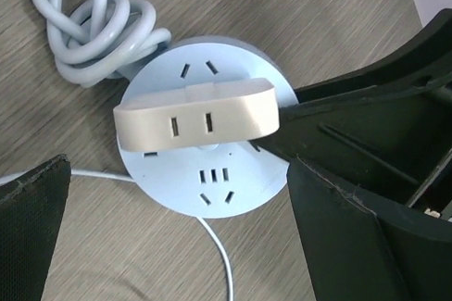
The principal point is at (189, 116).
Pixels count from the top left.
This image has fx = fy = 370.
Where does the beige rectangular plug adapter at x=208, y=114 lie, in cm, relative to the point between the gripper's closed fingertips? Use camera axes x right, y down, z forward.
(1.0, -1.9, -1.8)

